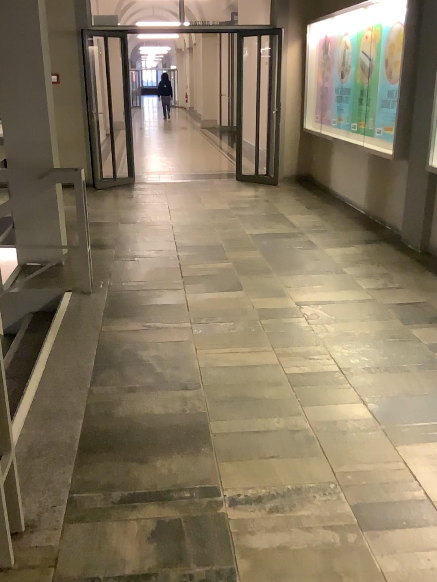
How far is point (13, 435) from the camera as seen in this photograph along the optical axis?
2636 millimetres

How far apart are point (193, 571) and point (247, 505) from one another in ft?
1.23

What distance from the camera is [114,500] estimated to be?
2.32 metres

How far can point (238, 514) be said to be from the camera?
224cm

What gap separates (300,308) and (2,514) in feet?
8.79

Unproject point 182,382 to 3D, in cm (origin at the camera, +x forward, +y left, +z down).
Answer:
(325, 19, 48)

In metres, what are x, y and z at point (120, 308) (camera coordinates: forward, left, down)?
(4.28, 0.67, 0.12)

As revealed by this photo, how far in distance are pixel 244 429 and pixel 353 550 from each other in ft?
2.78

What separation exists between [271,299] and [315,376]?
47.2 inches

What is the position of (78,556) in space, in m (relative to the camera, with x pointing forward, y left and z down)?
(2.03, 0.46, 0.88)

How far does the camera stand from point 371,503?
7.56 ft

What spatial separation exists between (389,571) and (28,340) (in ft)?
8.51

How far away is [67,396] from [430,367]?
194 centimetres

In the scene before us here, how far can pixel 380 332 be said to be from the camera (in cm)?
389

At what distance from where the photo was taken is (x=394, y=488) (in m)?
2.39

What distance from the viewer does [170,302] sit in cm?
439

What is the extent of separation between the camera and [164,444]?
2.69 meters

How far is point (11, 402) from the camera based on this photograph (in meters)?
3.04
